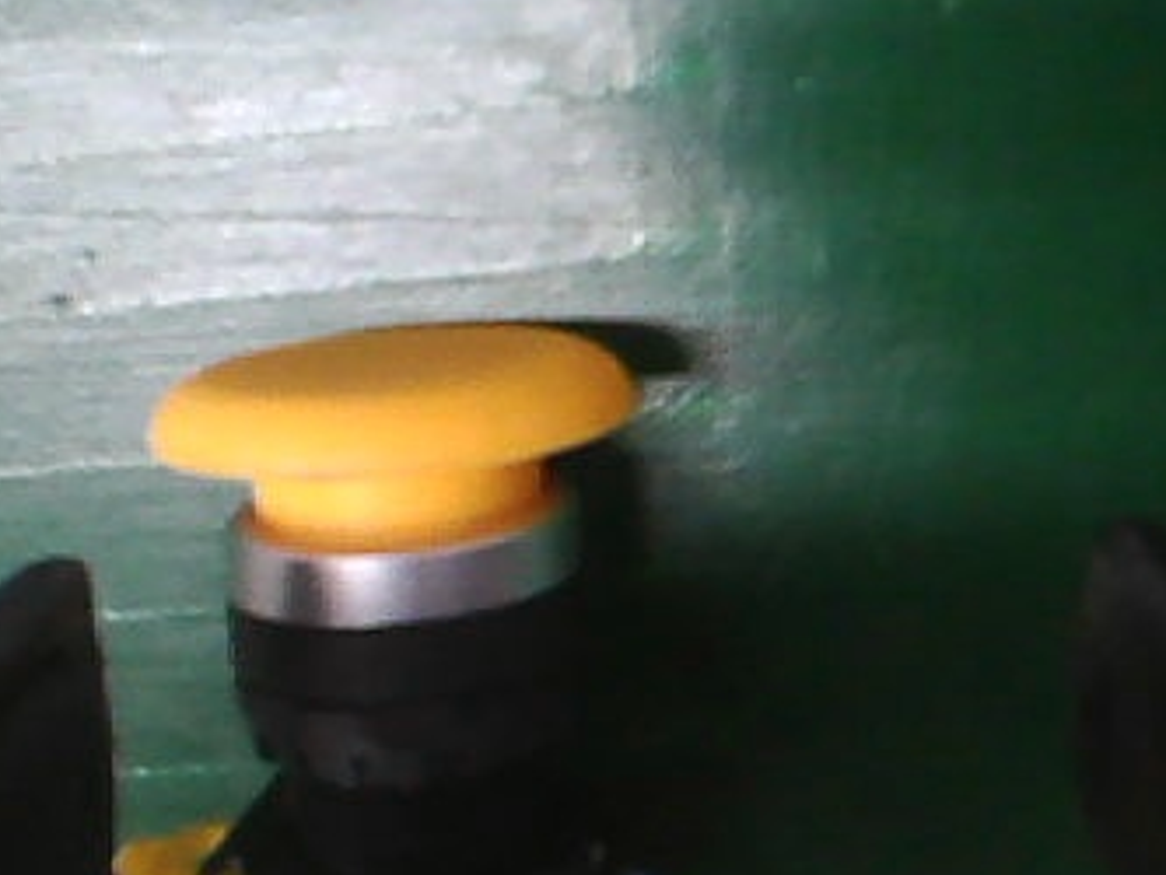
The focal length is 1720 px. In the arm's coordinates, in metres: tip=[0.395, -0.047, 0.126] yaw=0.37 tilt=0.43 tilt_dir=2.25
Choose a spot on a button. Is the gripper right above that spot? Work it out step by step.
Button: pixel (397, 614)
Going straight down, the gripper lands at: (684, 570)
Offset right in the picture ~ -0.021 m
Offset up in the picture ~ 0.001 m
Picture right, in the arm's axes = (cos(yaw), sin(yaw)) = (cos(0.37), sin(0.37)) = (0.932, 0.362)
Picture up, in the arm's axes = (-sin(yaw), cos(yaw)) = (-0.362, 0.932)
Move = offset right * picture right + offset up * picture up = -0.021 * (0.932, 0.362) + 0.001 * (-0.362, 0.932) = (-0.020, -0.007) m
New position = tip + move = (0.395, -0.047) + (-0.020, -0.007) = (0.375, -0.054) m
Length of the move = sqrt((-0.020)**2 + (-0.007)**2) = 0.021 m
Lined up (within 0.02 m)? 0.021 >= 0.02, so no
